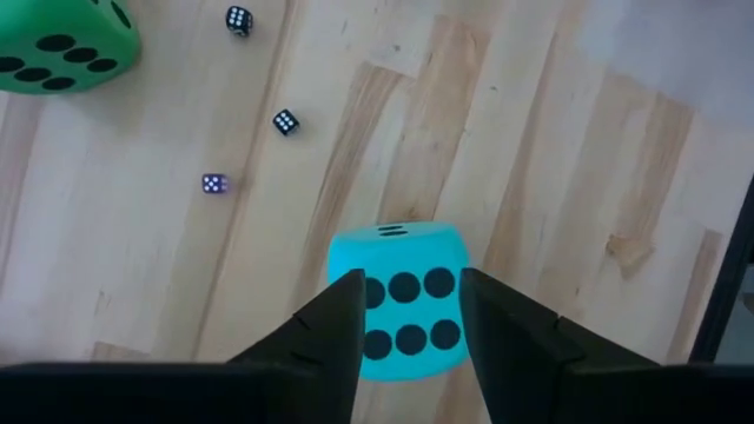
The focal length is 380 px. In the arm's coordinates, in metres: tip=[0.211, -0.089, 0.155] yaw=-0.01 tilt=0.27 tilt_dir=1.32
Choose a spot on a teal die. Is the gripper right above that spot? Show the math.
Teal die: at (409, 254)
Spot straight below the gripper: (386, 230)
Offset right in the picture ≈ 0.011 m
Offset up in the picture ≈ -0.011 m
Picture right, in the arm's axes = (cos(yaw), sin(yaw)) = (cos(-0.01), sin(-0.01)) = (1.000, -0.010)
Picture up, in the arm's axes = (-sin(yaw), cos(yaw)) = (0.010, 1.000)
Move = offset right × picture right + offset up × picture up = 0.011 × (1.000, -0.010) + (-0.011) × (0.010, 1.000) = (0.011, -0.011) m
Target = tip + move = (0.211, -0.089) + (0.011, -0.011) = (0.222, -0.100) m
Length of the move = √(0.011² + (-0.011)²) = 0.016 m
Lined up (within 0.02 m)? 0.016 < 0.02, so yes
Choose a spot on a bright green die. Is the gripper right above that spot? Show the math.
Bright green die: at (68, 39)
Spot straight below the gripper: (386, 230)
Offset right in the picture ≈ -0.170 m
Offset up in the picture ≈ 0.106 m
Picture right, in the arm's axes = (cos(yaw), sin(yaw)) = (cos(-0.01), sin(-0.01)) = (1.000, -0.010)
Picture up, in the arm's axes = (-sin(yaw), cos(yaw)) = (0.010, 1.000)
Move = offset right × picture right + offset up × picture up = -0.170 × (1.000, -0.010) + 0.106 × (0.010, 1.000) = (-0.169, 0.108) m
Target = tip + move = (0.211, -0.089) + (-0.169, 0.108) = (0.042, 0.019) m
Length of the move = √((-0.169)² + 0.108²) = 0.201 m
Lined up (within 0.02 m)? 0.201 ≥ 0.02, so no
